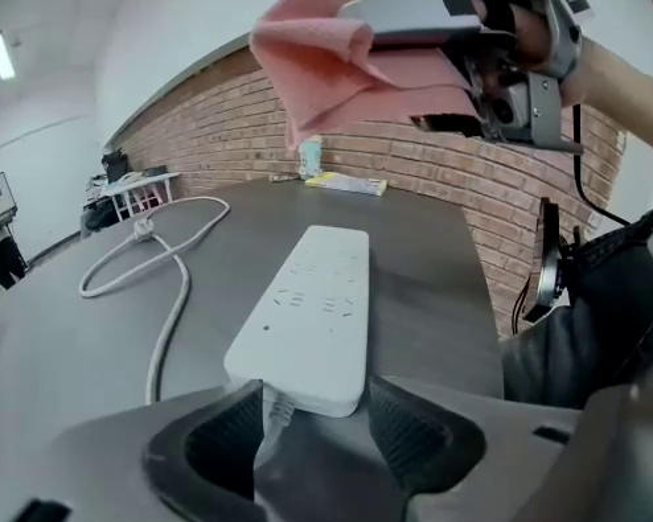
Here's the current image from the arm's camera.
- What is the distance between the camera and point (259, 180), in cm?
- Depth: 80.2 cm.
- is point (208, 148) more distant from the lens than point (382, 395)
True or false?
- True
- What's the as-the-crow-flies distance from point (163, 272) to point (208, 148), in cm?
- About 139.5 cm, straight-line.
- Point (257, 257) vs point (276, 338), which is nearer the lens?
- Point (276, 338) is closest.
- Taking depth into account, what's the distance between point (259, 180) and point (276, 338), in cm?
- 82.9 cm
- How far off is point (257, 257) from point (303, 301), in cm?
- Somewhere around 14.2 cm.
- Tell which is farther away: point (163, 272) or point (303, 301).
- That would be point (163, 272).
